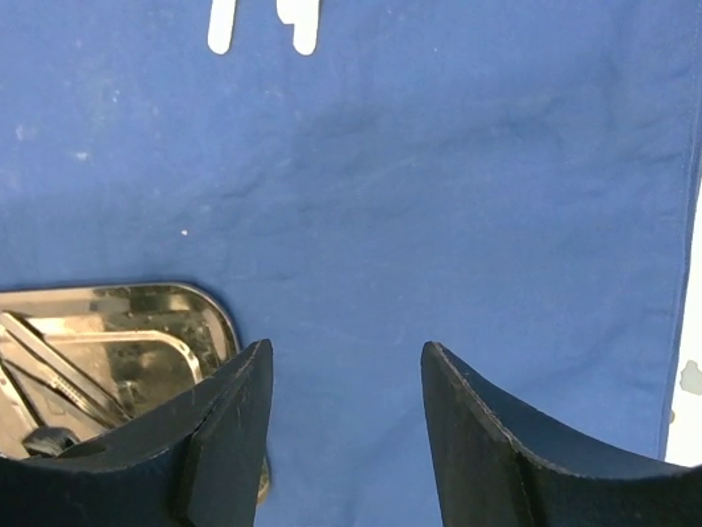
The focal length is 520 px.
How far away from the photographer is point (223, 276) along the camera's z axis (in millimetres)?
290

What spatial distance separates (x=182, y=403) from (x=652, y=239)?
226 mm

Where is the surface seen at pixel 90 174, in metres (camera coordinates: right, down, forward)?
(-0.143, -0.049, 0.288)

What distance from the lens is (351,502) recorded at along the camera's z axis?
0.32 m

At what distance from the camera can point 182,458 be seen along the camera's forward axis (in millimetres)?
70

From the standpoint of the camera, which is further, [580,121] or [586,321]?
[586,321]

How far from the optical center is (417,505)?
1.023 ft

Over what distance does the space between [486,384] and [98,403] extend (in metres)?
0.31

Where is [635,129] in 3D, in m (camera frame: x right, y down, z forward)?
(0.123, -0.058, 0.227)

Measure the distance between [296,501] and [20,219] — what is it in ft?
0.79

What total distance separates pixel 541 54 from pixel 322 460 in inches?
9.78

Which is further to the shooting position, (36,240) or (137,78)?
(36,240)

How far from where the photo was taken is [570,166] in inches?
9.31

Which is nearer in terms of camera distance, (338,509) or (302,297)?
(302,297)

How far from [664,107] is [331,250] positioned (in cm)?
16.3

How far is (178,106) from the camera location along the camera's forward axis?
26.7 cm

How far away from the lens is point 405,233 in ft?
0.86

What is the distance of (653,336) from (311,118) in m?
0.20

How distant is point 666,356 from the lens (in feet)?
0.83

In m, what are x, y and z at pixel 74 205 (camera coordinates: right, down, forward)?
(-0.157, -0.033, 0.295)

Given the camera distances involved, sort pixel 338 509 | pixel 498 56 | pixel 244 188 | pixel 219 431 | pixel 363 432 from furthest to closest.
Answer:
pixel 338 509 > pixel 363 432 > pixel 244 188 > pixel 498 56 > pixel 219 431

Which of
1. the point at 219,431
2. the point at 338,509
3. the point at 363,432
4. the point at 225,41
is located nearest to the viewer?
the point at 219,431

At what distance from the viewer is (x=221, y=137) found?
26.6 cm
